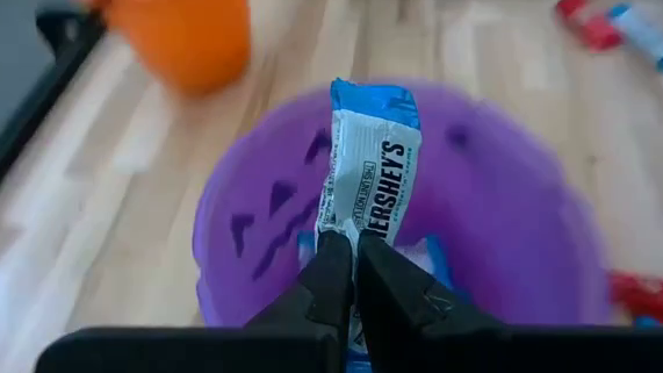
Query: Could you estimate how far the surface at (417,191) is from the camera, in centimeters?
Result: The surface at (417,191) sits about 27.0 centimeters away.
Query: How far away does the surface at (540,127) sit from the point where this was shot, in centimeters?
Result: It's about 35.8 centimeters away.
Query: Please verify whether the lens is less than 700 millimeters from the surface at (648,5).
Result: Yes.
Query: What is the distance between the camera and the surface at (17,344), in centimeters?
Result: It's roughly 27.3 centimeters from the lens.
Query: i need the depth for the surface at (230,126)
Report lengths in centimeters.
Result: Depth: 37.4 centimeters.
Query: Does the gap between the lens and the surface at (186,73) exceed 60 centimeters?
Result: No.
